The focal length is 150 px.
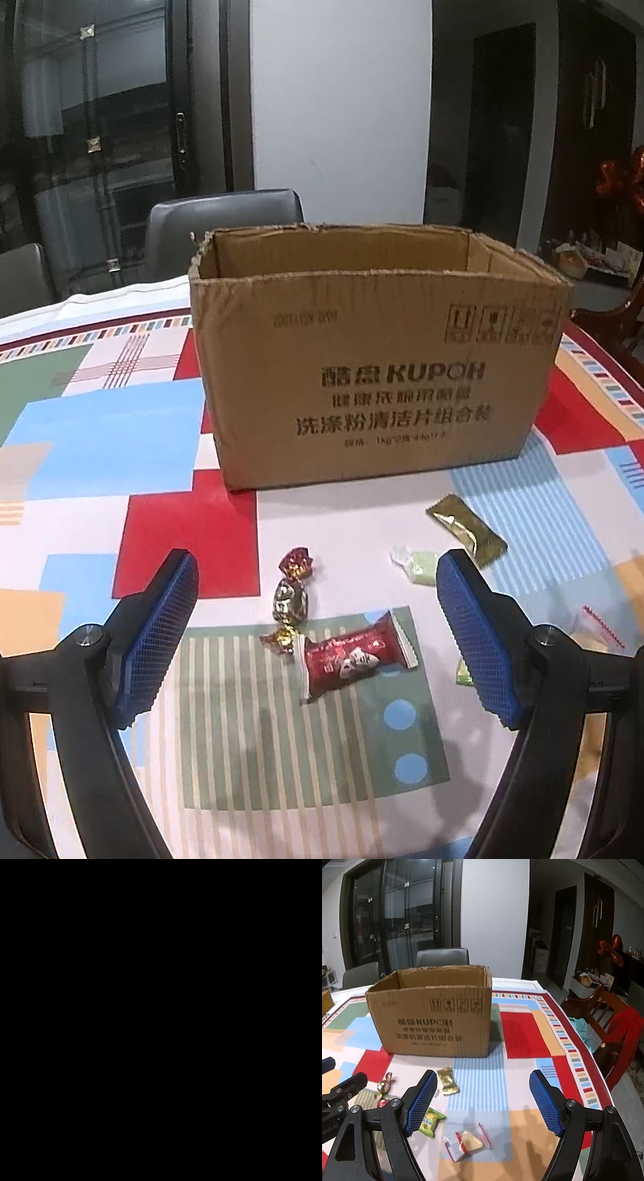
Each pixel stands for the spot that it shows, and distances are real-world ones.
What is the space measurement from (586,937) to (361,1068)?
275.5cm

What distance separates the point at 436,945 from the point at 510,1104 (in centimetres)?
152.3

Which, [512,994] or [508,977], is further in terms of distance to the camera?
[508,977]

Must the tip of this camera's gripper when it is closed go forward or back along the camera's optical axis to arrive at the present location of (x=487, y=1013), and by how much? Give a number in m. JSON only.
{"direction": "forward", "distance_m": 0.115}

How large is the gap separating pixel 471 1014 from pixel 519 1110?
17.3 centimetres

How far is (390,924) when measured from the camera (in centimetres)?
118.7

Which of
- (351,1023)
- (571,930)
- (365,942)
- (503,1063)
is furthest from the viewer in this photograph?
(571,930)

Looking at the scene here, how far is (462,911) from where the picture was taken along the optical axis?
1093mm

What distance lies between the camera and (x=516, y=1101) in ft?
0.737

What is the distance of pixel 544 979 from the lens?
302.4cm

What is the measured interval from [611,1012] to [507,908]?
233.8 cm

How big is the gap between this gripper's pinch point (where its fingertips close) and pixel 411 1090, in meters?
0.065

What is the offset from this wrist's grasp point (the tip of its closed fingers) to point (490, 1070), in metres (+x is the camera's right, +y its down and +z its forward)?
(0.013, 0.051, 0.152)

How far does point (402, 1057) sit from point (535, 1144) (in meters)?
0.304

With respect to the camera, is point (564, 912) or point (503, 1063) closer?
point (503, 1063)

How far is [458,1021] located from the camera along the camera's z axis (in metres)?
0.247

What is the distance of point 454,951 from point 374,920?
4.243ft

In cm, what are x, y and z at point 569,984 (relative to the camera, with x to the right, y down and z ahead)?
(147.9, -62.5, 229.6)

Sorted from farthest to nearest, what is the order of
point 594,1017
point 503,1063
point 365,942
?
point 594,1017, point 365,942, point 503,1063

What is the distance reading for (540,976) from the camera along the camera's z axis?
317.9 cm

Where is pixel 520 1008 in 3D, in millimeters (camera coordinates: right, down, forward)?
(120, -36, 475)

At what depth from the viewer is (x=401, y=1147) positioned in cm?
4.0

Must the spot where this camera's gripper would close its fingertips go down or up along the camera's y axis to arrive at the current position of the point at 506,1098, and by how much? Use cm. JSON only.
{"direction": "down", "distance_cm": 8.6}

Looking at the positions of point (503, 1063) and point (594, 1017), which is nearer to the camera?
point (503, 1063)

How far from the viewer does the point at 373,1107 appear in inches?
7.40

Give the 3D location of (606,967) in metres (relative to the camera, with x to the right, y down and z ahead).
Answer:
(2.061, -0.923, 1.831)

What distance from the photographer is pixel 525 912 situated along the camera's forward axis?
1081 mm
